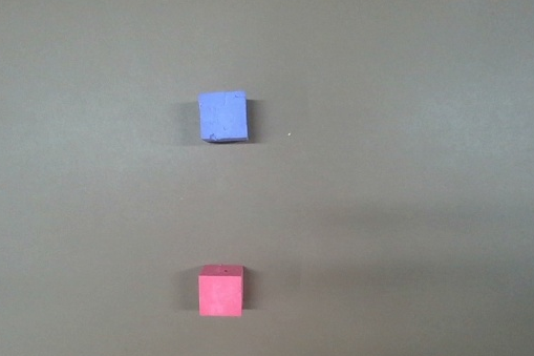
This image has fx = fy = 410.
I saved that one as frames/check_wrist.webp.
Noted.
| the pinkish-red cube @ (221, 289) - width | 63 millimeters |
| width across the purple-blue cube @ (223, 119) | 63 millimeters |
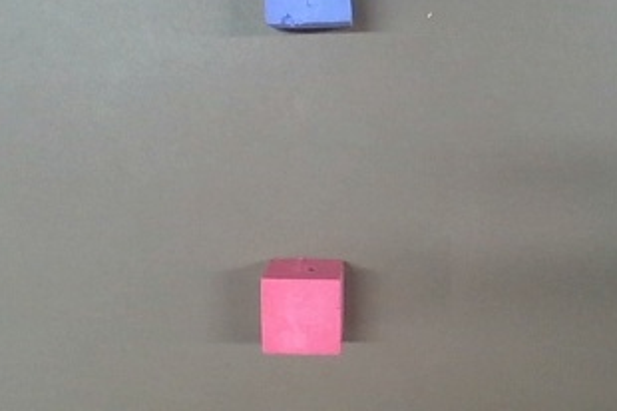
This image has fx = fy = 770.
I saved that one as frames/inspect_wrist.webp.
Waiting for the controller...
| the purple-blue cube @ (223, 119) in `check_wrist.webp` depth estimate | 529 millimeters |
